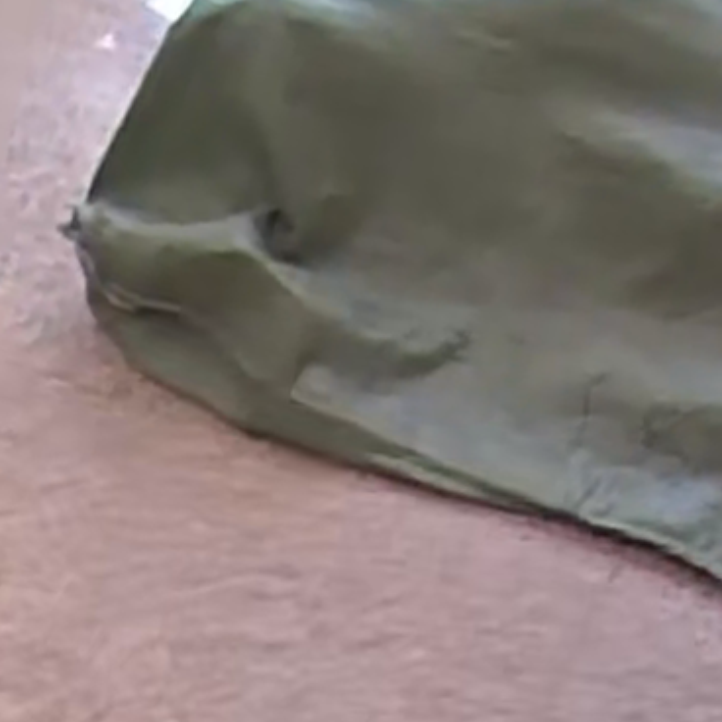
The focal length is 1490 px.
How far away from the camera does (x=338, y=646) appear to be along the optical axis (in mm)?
1130

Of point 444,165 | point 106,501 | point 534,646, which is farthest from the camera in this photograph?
point 444,165

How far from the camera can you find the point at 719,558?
1142 millimetres

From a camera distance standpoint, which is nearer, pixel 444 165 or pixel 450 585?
pixel 450 585

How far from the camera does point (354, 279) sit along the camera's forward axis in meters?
1.352

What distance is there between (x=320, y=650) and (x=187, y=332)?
0.362m

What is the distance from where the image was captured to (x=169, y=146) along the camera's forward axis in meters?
1.413

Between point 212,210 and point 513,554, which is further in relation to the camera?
point 212,210

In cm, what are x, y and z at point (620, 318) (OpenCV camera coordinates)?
(22.7, -3.7, 129.1)

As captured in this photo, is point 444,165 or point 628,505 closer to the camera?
point 628,505

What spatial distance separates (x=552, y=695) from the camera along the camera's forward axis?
107.5 cm

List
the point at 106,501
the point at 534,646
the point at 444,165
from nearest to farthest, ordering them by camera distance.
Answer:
the point at 534,646 → the point at 106,501 → the point at 444,165

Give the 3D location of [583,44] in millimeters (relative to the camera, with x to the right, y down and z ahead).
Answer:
(202, -288, 1350)

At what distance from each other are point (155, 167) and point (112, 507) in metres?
0.344

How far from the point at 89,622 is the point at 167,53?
552mm

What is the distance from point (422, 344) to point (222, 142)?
0.279 metres

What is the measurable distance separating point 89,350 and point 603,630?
561 mm

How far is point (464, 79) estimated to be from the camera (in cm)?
138.1

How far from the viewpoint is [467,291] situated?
1336 millimetres

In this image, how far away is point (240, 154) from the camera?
1.419 meters

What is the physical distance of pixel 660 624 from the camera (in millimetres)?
1111

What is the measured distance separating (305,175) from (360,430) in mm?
273

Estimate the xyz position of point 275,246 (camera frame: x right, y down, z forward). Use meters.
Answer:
(-0.076, -0.102, 1.347)
